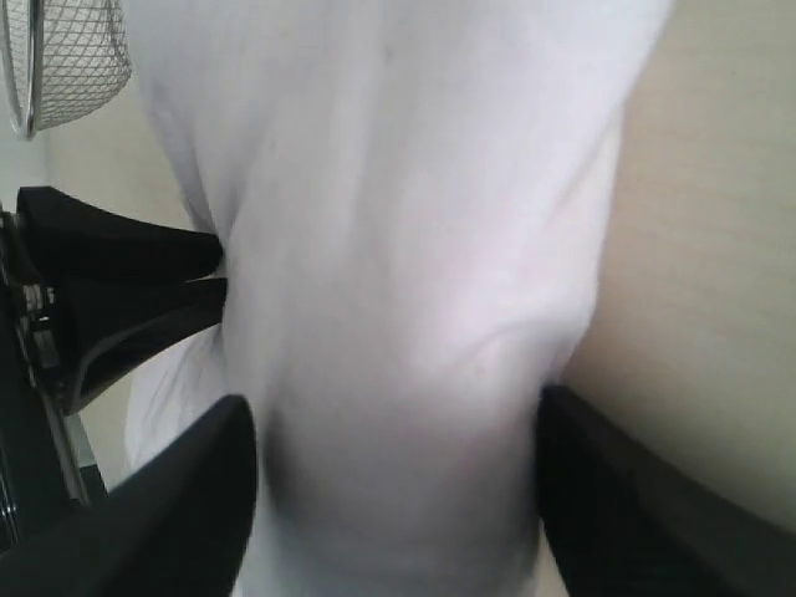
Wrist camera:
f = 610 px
1. Which vertical way does the arm shift, in its camera's picture, to aim straight at the white T-shirt at (412, 185)?
up
2. From this vantage point, how far off is the white T-shirt at (412, 185)? Use mm.
107 mm
